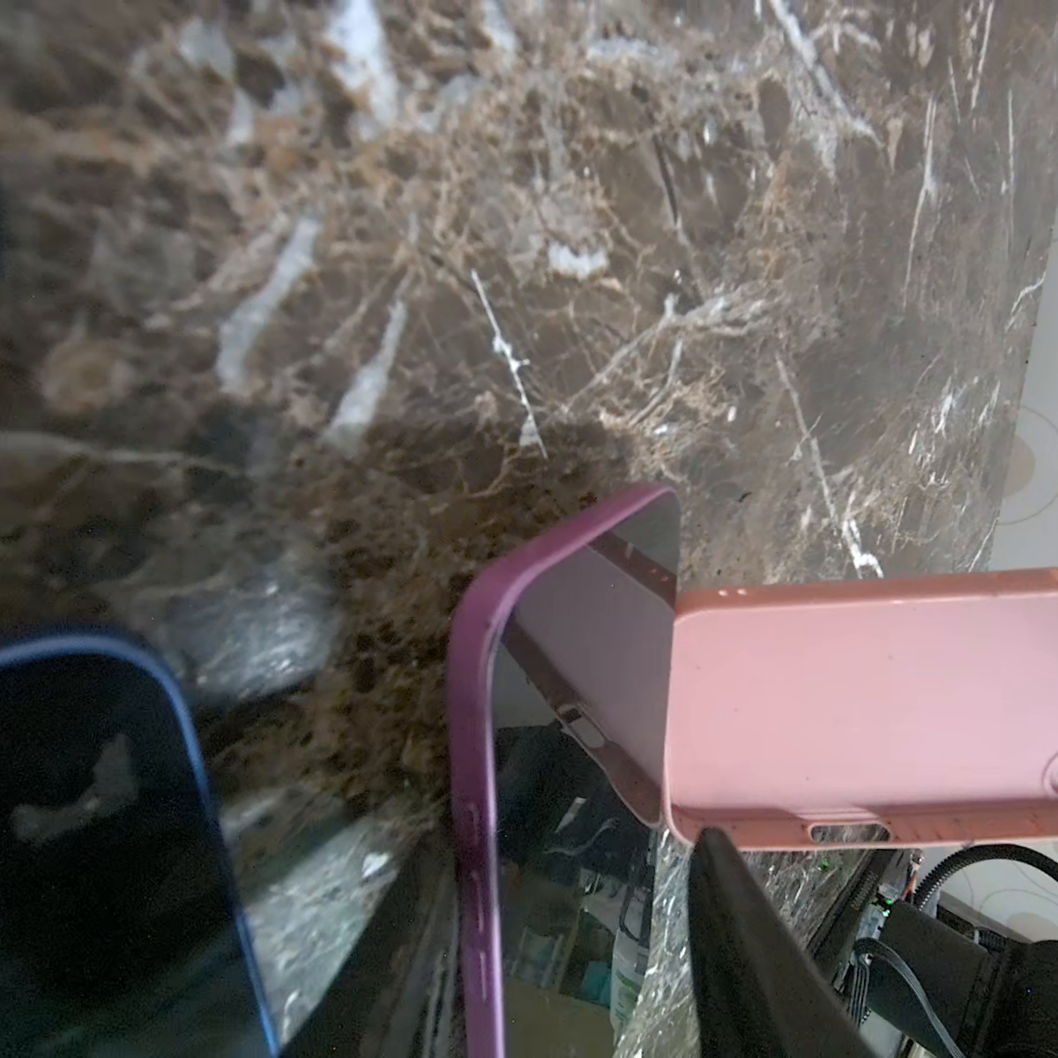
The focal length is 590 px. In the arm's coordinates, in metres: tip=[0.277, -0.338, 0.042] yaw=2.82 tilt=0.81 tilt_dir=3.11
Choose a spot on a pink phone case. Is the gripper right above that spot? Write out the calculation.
Pink phone case: pixel (922, 705)
Where the gripper would land: (525, 840)
Offset right in the picture ≈ 0.108 m
Offset up in the picture ≈ -0.007 m (as if seen from straight overhead; perspective puts the point's pixel above the landing spot)
Picture right, in the arm's axes = (cos(yaw), sin(yaw)) = (cos(2.82), sin(2.82)) = (-0.949, 0.316)
Picture up, in the arm's axes = (-sin(yaw), cos(yaw)) = (-0.316, -0.949)
Move = offset right × picture right + offset up × picture up = 0.108 × (-0.949, 0.316) + (-0.007) × (-0.316, -0.949) = (-0.100, 0.041) m
Target = tip + move = (0.277, -0.338) + (-0.100, 0.041) = (0.177, -0.297) m
Distance to move = √((-0.100)² + 0.041²) = 0.108 m
Lined up (within 0.02 m)? 0.108 ≥ 0.02, so no
